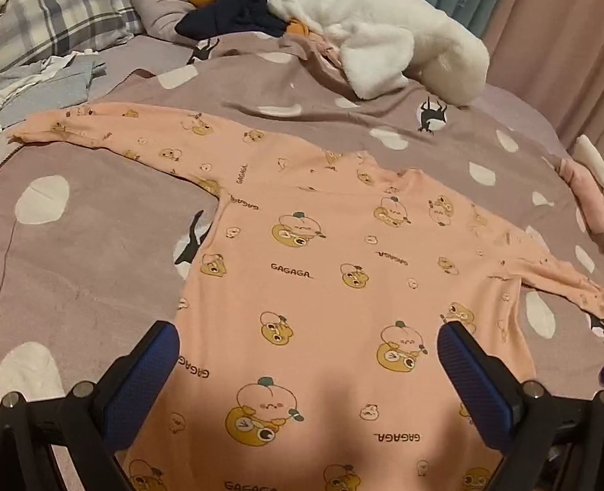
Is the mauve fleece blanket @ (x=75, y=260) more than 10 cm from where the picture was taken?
yes
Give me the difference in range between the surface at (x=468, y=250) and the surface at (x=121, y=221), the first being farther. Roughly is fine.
9 cm
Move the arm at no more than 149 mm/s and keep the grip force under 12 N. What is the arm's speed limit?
The arm's speed limit is 149 mm/s.
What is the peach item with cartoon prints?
A long-sleeved top
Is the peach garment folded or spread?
Spread
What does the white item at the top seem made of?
Soft, fluffy fabric
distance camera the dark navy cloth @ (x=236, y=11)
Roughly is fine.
50 cm
